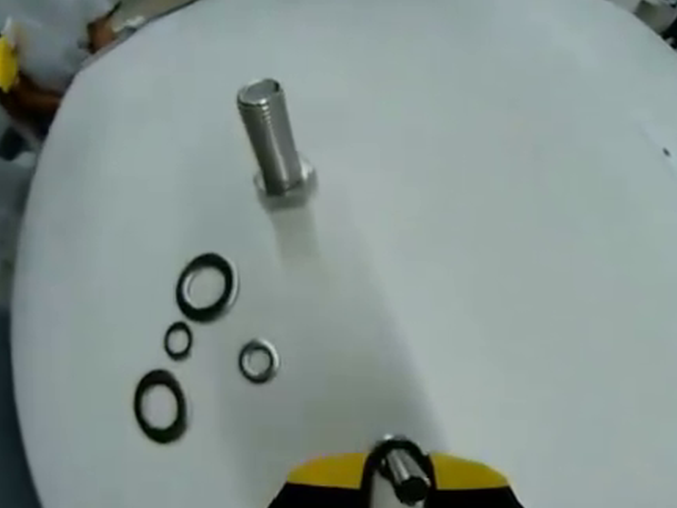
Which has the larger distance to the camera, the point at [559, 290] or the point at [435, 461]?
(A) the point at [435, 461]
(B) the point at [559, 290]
B
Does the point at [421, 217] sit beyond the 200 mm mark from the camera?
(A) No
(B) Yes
A
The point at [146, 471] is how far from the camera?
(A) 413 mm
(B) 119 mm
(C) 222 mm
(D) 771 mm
B
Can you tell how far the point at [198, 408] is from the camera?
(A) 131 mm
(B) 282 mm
A
